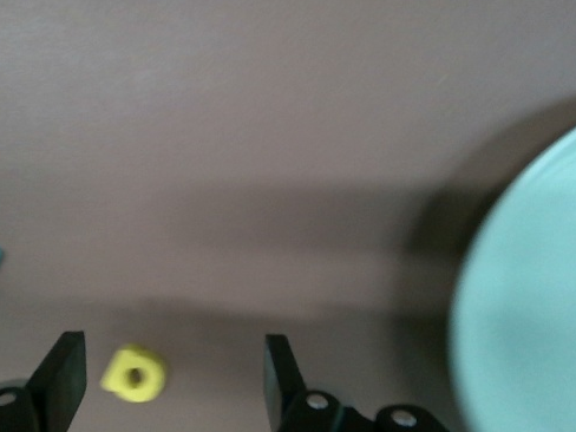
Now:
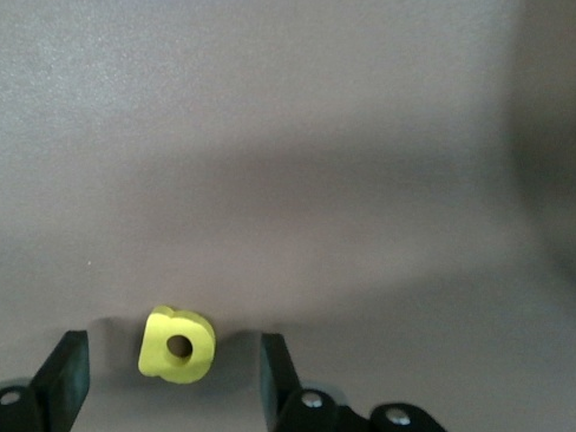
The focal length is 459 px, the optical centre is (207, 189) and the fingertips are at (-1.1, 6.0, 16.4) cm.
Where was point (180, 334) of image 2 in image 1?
[139, 368]
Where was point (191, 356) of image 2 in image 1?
[145, 384]
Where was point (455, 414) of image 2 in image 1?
out of view
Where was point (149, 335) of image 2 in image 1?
[117, 363]
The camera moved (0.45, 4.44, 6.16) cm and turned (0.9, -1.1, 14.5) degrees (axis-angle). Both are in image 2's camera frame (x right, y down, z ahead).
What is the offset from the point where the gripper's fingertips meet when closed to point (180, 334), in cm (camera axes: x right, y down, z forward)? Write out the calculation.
Same point in image 1: (139, 368)
Lens distortion: small
With the camera's turn undone = (139, 368) rotated by (-0.9, 1.1, -14.5) degrees = (196, 386)
Parallax in y = 386 - 334 = 52 px
Pixels from centre = 386 - 189 = 197 px
Depth = (focal length * move down - pixels from centre * move ahead) / parallax = (459 * 4.44 - 197 * 6.16) / 52 = (2037.96 - 1213.52) / 52 = 824.44 / 52 = 15.9 cm
Right of the camera = (x - centre x) * depth / focal length = (180 - 207) * 15.9 / 459 = -0.9 cm
Down from the camera = (y - centre y) * depth / focal length = (334 - 189) * 15.9 / 459 = 5.0 cm
From the fingertips = (right, down, depth) - fingertips = (-0.9, 5.0, 15.9) - (-1.1, 6.0, 16.4) = (0.2, -1.0, -0.5) cm
Between the fingers? yes
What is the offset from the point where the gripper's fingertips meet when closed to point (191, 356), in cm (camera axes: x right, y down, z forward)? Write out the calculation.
Same point in image 1: (145, 384)
Lens distortion: small
With the camera's turn undone = (145, 384) rotated by (-0.9, 1.1, -14.5) degrees = (205, 401)
Parallax in y = 401 - 356 = 45 px
Pixels from centre = 401 - 189 = 212 px
Depth = (focal length * move down - pixels from centre * move ahead) / parallax = (459 * 4.44 - 212 * 6.16) / 45 = (2037.96 - 1305.92) / 45 = 732.04 / 45 = 16.3 cm
Right of the camera = (x - centre x) * depth / focal length = (191 - 207) * 16.3 / 459 = -0.6 cm
Down from the camera = (y - centre y) * depth / focal length = (356 - 189) * 16.3 / 459 = 5.9 cm
From the fingertips = (right, down, depth) - fingertips = (-0.6, 5.9, 16.3) - (-1.1, 6.0, 16.4) = (0.5, -0.1, -0.1) cm
Between the fingers? yes
